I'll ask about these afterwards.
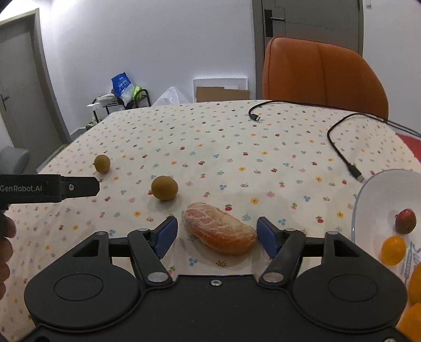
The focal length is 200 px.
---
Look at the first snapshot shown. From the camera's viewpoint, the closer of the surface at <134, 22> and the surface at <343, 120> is the surface at <343, 120>.
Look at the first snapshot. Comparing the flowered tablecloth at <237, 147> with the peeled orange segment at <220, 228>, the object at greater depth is the flowered tablecloth.
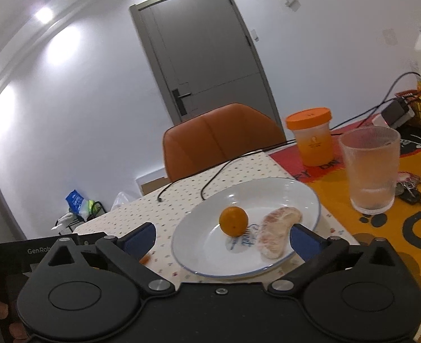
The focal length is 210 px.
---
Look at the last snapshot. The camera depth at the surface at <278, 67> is 134.4 cm.
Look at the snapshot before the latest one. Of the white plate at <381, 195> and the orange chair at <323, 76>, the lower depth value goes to the white plate.
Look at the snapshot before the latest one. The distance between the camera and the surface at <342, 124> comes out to 30.3 cm.
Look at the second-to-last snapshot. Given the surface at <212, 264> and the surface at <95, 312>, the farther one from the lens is the surface at <212, 264>.
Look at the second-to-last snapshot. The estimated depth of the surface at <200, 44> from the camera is 132.3 cm.
